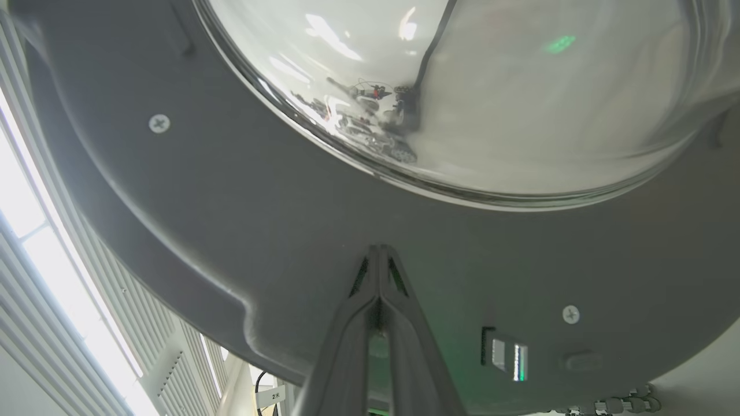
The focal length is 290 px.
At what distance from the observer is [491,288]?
110mm
